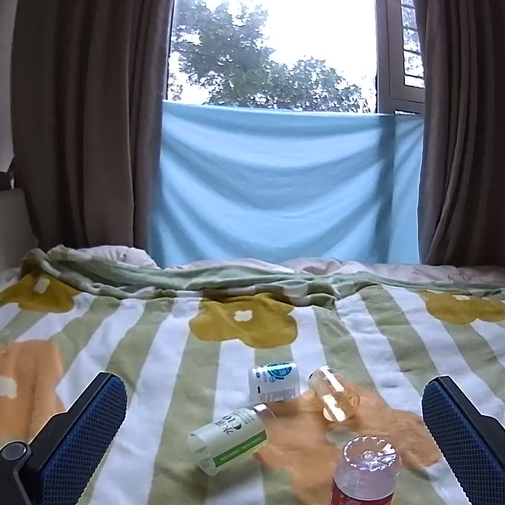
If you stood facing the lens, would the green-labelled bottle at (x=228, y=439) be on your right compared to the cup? yes
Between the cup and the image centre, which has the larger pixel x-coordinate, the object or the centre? the object
